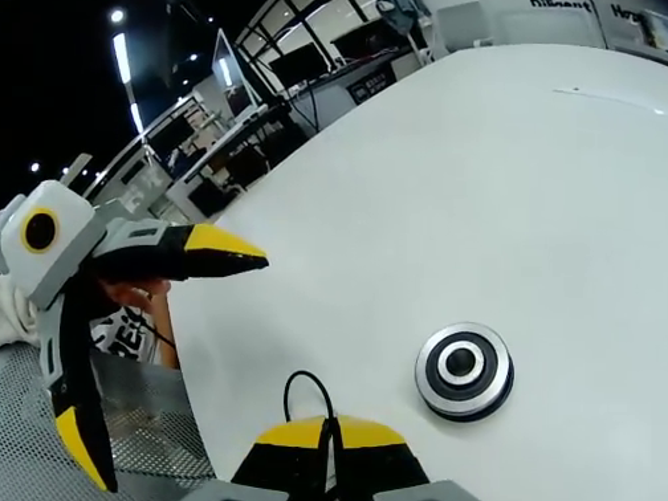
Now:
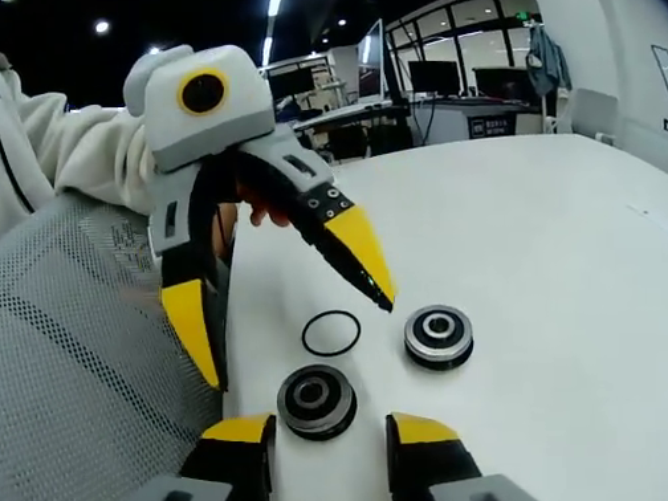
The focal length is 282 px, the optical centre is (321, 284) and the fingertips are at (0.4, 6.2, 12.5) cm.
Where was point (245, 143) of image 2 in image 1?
[95, 249]
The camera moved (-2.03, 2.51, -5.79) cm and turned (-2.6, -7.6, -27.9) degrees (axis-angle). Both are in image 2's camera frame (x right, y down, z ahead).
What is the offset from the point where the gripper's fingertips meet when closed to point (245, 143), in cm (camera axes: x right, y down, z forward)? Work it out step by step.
Same point in image 1: (95, 249)
Lens distortion: too large to triangulate
Estimated depth ≈ 15.1 cm
Right of the camera ≈ -4.6 cm
Down from the camera ≈ -8.5 cm
Offset = (right, down, depth) - fingertips = (-4.6, -8.5, 15.1) - (0.4, 6.2, 12.5) = (-5.0, -14.7, 2.6) cm
If I closed now, would that point be between the fingertips? no
